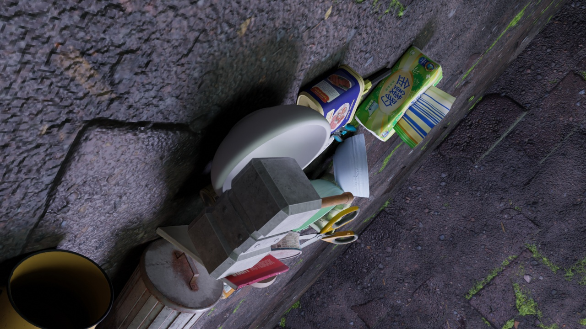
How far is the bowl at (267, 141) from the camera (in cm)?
57.0
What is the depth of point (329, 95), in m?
0.647
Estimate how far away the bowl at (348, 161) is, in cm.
97.2
